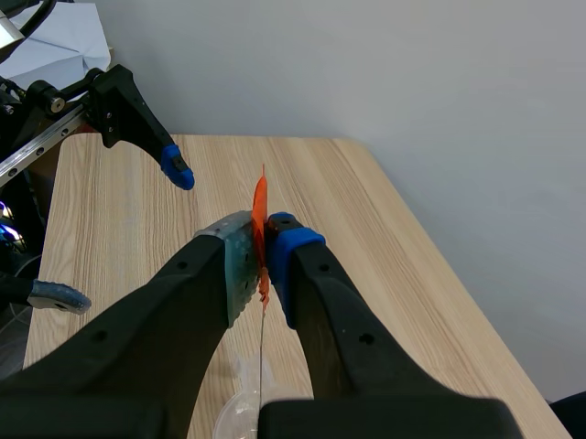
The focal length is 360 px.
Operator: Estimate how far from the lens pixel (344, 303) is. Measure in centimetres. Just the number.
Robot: 7.5
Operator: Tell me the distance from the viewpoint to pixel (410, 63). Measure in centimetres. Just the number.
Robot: 69.1
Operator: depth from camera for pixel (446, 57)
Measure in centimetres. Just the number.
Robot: 66.9
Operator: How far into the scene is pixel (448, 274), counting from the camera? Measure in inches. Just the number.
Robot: 23.3
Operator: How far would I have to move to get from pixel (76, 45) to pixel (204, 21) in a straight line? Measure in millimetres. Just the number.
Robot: 272
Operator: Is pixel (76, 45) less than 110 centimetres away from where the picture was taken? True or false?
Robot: true
